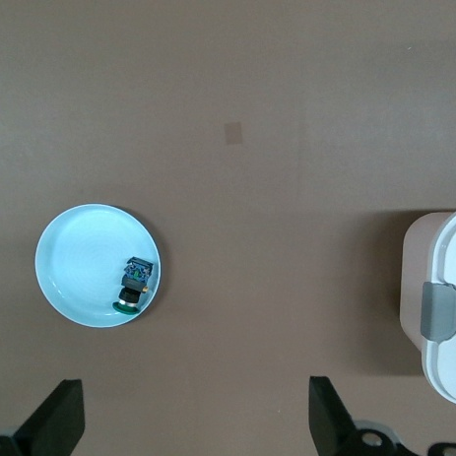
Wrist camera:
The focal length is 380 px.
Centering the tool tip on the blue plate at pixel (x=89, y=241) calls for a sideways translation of 0.189 m left.
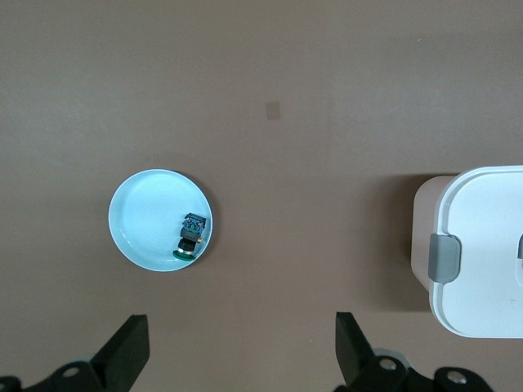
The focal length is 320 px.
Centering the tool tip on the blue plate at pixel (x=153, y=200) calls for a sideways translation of 0.189 m left.
